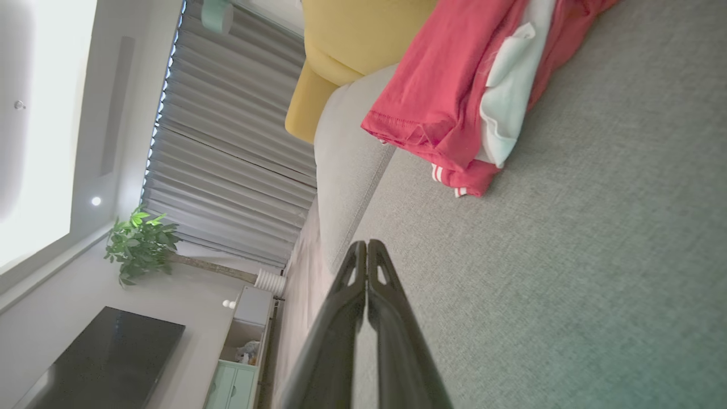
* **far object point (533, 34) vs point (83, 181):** Point (83, 181).
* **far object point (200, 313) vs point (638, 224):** Point (200, 313).
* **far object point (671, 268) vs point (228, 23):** Point (228, 23).
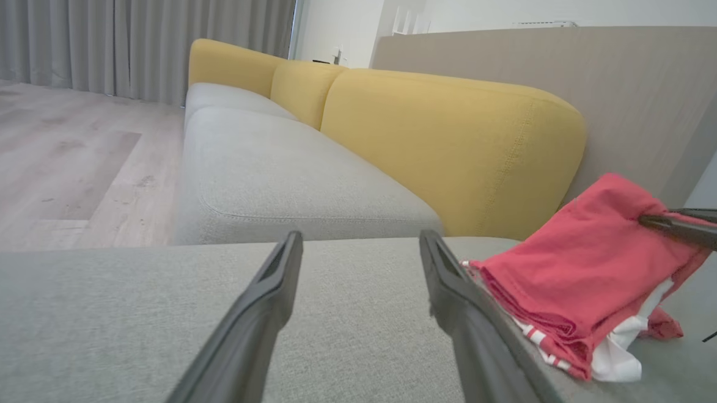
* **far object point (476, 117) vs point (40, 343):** Point (476, 117).
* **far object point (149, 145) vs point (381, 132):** Point (149, 145).
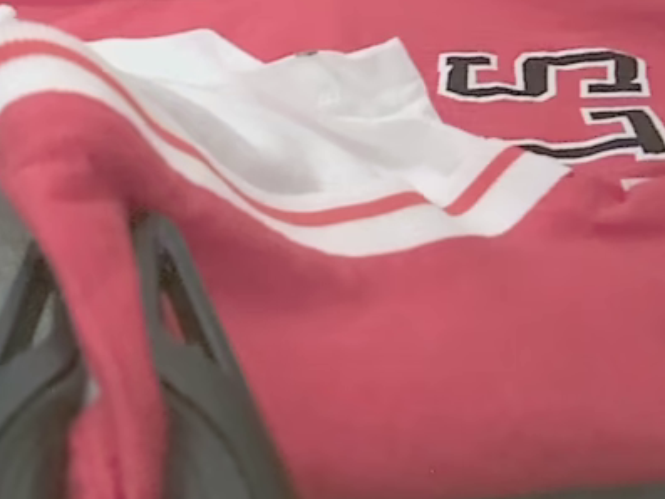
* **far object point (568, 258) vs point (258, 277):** Point (568, 258).
